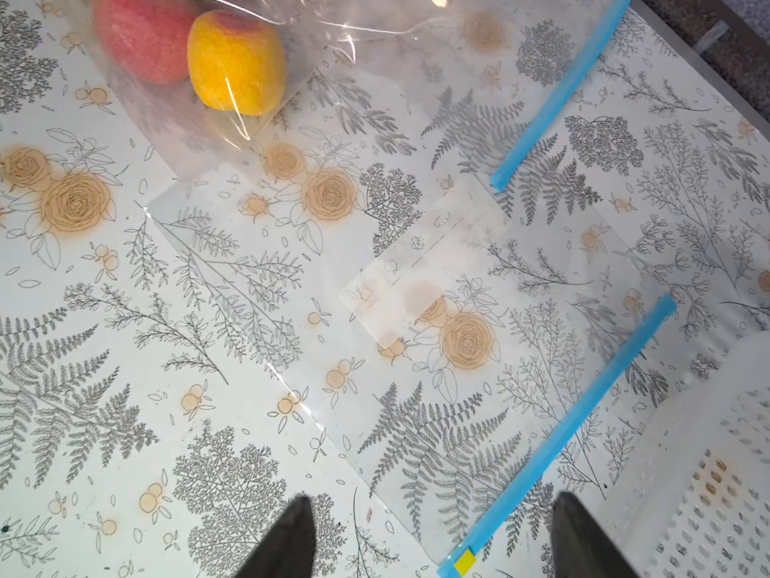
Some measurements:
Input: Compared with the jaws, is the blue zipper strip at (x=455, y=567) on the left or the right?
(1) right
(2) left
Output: 1
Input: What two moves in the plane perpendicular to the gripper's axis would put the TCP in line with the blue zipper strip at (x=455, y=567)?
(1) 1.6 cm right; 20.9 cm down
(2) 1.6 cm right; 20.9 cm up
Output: 1
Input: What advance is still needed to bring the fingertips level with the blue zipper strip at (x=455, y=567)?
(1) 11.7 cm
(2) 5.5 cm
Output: 1
